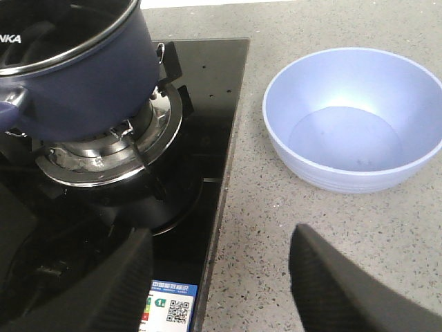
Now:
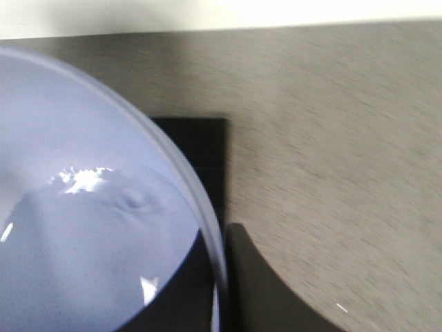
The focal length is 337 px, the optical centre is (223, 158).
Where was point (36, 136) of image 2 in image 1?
out of view
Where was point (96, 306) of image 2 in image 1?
out of view
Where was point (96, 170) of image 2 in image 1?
out of view
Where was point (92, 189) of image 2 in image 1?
out of view
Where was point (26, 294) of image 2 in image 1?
out of view
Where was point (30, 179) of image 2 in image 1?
out of view
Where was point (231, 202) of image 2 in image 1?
[237, 82]
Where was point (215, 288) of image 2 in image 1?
on the gripper
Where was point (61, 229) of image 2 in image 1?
out of view
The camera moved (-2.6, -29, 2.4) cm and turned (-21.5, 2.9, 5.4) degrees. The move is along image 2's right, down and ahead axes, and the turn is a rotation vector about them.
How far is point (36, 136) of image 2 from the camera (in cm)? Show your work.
Match in image 1: out of view, so can't triangulate
Depth ≈ 15.2 cm
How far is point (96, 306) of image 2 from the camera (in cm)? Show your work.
Match in image 1: out of view, so can't triangulate
Depth ≈ 15.6 cm
